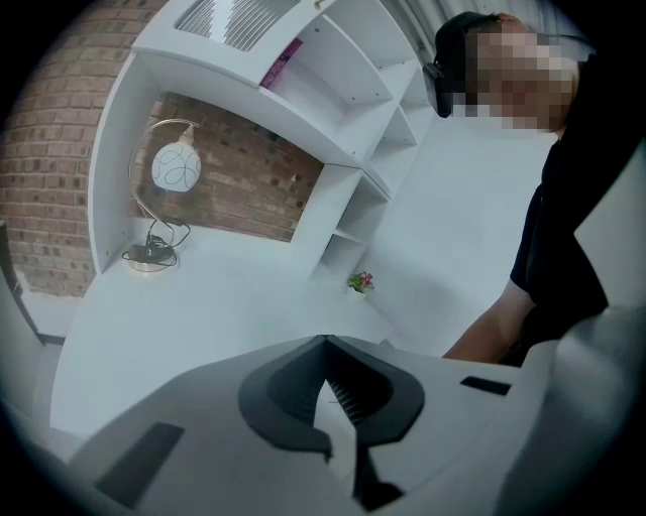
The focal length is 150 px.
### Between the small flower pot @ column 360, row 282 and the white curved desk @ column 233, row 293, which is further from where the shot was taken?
small flower pot

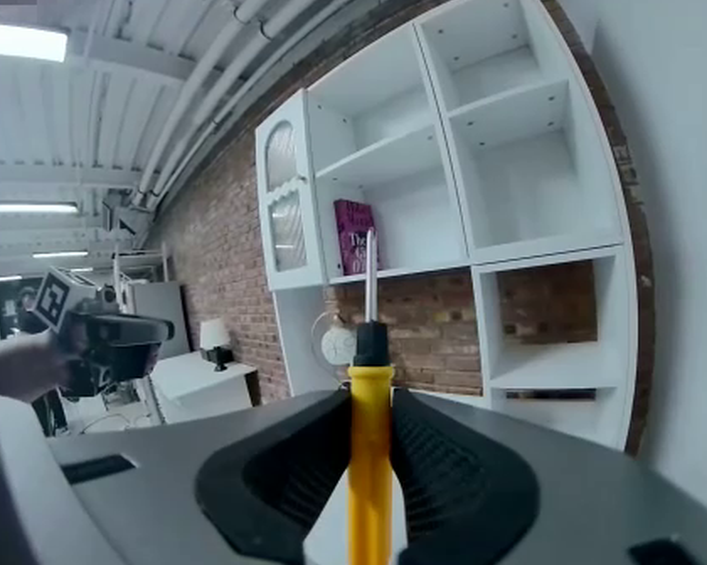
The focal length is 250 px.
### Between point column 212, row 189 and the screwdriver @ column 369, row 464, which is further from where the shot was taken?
point column 212, row 189

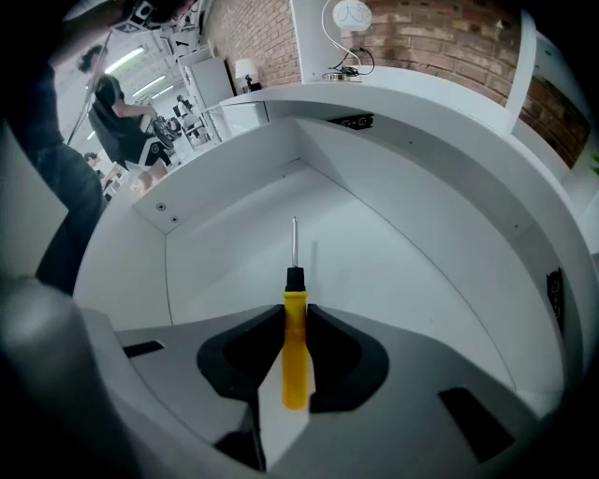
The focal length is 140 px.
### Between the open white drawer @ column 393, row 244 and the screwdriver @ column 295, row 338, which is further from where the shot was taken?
open white drawer

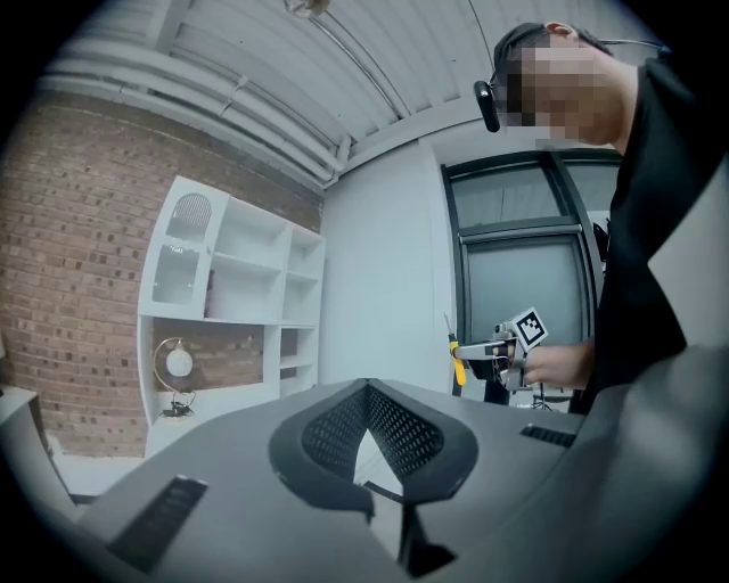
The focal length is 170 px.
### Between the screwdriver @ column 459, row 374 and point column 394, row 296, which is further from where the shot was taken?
point column 394, row 296

